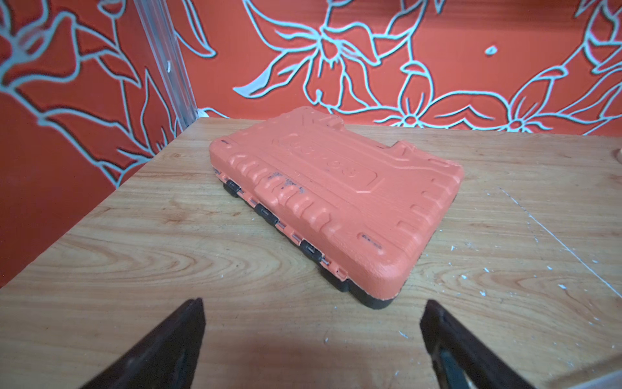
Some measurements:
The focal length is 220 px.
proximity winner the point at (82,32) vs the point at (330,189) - the point at (330,189)
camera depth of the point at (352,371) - 0.15 m
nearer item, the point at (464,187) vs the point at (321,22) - the point at (464,187)
